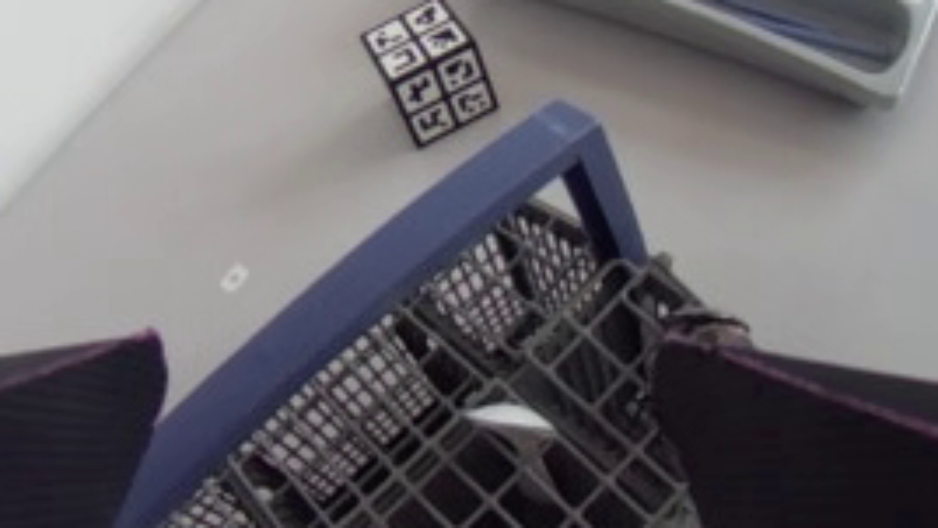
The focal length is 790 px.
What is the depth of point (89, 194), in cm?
60.3
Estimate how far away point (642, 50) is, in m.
0.51
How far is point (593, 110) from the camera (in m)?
0.49
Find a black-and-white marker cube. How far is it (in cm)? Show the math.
Position in the image: (425, 54)
Opposite edges: (404, 12), (460, 124)
Apparent size = √((460 - 404)² + (124 - 12)²) = 125 px
Real size ≈ 8.1 cm
Depth = focal length × real size / apparent size = 790 × 8.1 / 125 = 51.2 cm
